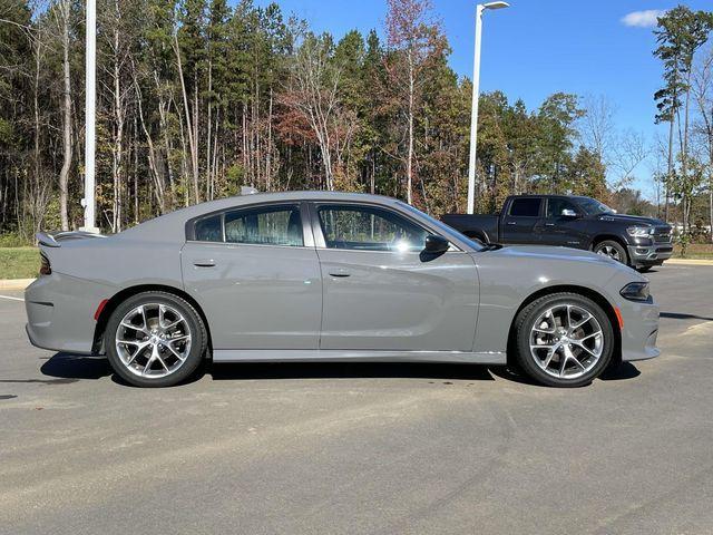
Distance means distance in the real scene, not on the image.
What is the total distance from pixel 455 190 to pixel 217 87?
1648 cm

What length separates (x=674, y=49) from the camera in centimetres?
4509

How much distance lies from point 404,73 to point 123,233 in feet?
90.9

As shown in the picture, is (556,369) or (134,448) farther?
(556,369)

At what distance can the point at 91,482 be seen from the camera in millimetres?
3342

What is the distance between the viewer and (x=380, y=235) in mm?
5156

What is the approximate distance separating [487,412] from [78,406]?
10.1ft

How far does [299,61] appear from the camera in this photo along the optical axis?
1264 inches

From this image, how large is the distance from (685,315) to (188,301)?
24.0 feet

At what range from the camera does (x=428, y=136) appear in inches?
1501

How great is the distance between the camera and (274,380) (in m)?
5.36

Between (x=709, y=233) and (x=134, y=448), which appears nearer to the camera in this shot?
(x=134, y=448)

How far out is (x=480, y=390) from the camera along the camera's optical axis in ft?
16.6

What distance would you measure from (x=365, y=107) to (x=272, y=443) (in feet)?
126

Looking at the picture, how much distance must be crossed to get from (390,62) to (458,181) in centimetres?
1026

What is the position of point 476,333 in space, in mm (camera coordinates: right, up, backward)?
(977, -541, -4996)

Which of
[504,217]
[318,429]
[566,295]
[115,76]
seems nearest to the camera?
[318,429]

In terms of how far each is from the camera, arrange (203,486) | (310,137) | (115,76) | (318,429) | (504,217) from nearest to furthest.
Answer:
(203,486)
(318,429)
(504,217)
(115,76)
(310,137)

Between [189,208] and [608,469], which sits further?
[189,208]

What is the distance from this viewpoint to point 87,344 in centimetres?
501

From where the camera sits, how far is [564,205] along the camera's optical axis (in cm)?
1517

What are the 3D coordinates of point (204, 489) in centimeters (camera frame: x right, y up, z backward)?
(-81, -118, -325)

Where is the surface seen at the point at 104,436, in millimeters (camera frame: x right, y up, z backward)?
(-1652, -1105, -4008)
